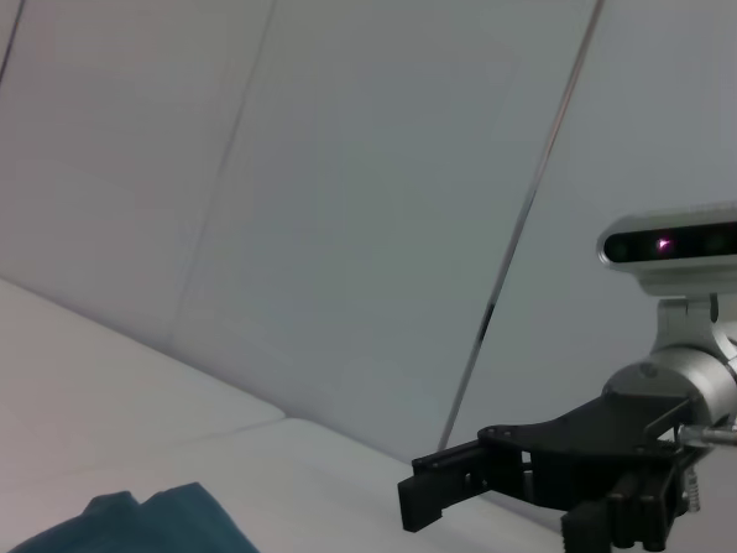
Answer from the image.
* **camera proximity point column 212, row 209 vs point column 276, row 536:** Point column 276, row 536.
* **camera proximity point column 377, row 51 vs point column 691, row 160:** Point column 691, row 160.
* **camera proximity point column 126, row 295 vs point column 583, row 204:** Point column 583, row 204.
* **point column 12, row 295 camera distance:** 1008 mm.
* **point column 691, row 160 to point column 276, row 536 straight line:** 530 mm.
